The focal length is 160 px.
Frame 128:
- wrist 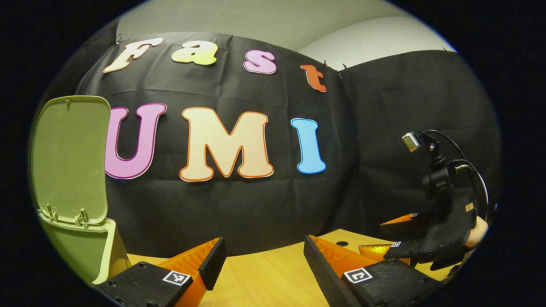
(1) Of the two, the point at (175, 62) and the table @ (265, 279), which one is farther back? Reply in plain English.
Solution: Probably the point at (175, 62).
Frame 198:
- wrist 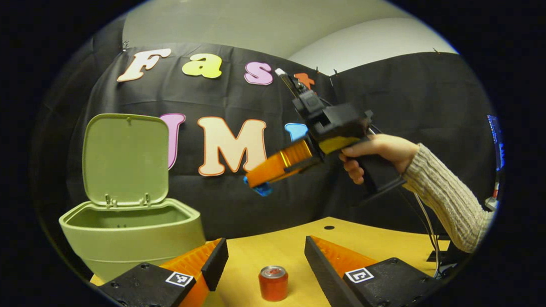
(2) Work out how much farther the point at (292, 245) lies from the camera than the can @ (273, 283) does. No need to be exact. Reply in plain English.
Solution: 33 cm, approximately.
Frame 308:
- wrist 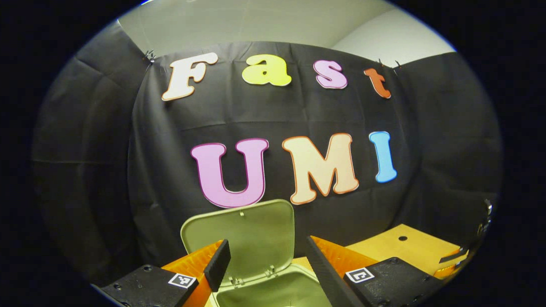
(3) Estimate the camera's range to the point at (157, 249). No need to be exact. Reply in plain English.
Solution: 47 cm.
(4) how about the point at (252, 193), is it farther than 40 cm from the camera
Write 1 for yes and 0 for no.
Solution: 1
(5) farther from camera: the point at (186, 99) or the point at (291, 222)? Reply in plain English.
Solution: I think the point at (186, 99).
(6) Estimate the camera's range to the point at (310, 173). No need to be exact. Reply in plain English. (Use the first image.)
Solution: It's 69 cm away.
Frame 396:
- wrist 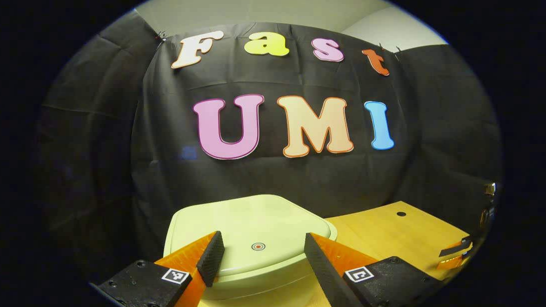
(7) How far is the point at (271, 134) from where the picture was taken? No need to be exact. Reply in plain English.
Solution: Around 64 cm.
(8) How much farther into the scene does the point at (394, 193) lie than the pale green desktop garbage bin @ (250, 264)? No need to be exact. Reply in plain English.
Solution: Approximately 59 cm.
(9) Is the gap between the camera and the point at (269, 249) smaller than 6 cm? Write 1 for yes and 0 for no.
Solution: 0
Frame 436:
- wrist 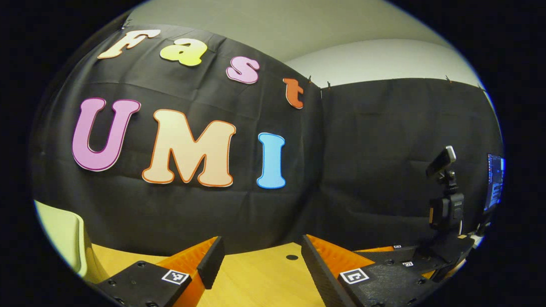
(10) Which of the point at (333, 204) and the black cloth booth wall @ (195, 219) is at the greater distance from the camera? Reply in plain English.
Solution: I think the point at (333, 204).
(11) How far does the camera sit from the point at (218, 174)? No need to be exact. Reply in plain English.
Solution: Around 57 cm.
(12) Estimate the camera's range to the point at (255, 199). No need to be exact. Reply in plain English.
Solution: Depth: 66 cm.
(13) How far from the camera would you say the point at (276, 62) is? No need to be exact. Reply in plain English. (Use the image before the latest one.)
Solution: The point at (276, 62) sits about 65 cm away.
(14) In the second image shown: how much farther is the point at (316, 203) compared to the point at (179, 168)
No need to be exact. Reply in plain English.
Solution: I'd say 30 cm.
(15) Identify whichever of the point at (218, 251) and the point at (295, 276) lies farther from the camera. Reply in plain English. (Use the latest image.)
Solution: The point at (295, 276), by depth.
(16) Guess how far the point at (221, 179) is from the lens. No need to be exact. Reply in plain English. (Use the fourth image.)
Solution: Around 63 cm.
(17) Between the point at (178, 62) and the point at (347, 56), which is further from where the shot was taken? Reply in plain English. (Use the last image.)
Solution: The point at (347, 56), it's more distant.
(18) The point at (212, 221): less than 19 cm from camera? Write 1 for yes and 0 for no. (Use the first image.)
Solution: 0
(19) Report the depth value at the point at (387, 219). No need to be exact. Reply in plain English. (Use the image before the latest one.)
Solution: It's about 55 cm away.
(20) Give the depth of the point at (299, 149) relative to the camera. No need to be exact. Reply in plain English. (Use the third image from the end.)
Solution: The camera is 63 cm from the point at (299, 149).
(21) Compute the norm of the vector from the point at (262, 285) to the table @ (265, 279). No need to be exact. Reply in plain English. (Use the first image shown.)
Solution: Around 3 cm.
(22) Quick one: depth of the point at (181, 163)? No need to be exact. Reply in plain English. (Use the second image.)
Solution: It's about 57 cm away.
